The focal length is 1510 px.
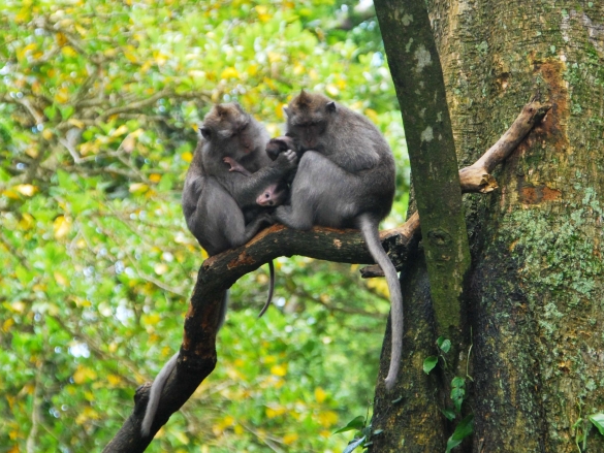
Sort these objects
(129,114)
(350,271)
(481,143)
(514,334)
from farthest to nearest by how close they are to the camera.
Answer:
(350,271), (129,114), (481,143), (514,334)

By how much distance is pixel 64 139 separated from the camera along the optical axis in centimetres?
1321

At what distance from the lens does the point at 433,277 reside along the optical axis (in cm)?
631

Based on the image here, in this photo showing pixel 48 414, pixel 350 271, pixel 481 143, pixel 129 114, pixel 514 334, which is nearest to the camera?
pixel 514 334

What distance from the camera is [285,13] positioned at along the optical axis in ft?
46.0

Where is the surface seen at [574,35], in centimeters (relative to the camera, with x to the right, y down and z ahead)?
(121, -84, 666)

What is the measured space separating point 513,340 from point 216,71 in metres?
7.37

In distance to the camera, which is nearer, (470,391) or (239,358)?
(470,391)

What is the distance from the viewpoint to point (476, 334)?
6.24 m

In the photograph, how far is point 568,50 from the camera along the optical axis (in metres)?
6.62

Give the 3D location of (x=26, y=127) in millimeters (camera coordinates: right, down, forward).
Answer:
(-2660, -956, 14542)

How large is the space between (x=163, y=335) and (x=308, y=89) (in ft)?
8.61

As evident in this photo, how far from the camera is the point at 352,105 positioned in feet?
45.4

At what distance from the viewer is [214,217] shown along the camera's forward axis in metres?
8.73

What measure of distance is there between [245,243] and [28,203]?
3821 mm

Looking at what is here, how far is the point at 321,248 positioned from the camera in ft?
23.4

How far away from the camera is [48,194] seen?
13.1 m

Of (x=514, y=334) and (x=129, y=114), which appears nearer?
(x=514, y=334)

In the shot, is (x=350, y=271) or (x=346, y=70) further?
(x=350, y=271)

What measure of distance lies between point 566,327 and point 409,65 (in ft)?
3.92

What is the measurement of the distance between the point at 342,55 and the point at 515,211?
8770mm

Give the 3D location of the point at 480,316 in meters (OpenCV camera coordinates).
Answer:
(0.74, 0.37, 6.23)

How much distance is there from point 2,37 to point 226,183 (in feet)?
15.1
